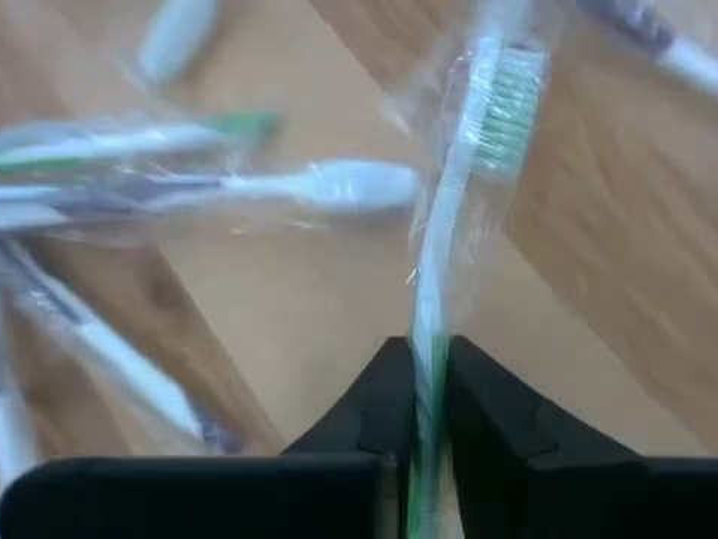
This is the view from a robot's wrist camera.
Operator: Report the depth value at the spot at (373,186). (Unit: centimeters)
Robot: about 13.5 centimeters
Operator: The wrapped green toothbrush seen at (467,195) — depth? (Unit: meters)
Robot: about 0.134 meters
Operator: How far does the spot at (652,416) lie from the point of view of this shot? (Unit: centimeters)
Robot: about 11.9 centimeters
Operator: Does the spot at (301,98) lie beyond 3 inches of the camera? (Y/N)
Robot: Y
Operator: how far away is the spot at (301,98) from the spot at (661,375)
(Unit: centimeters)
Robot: about 12.9 centimeters
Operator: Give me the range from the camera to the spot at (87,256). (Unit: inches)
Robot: about 6.1 inches
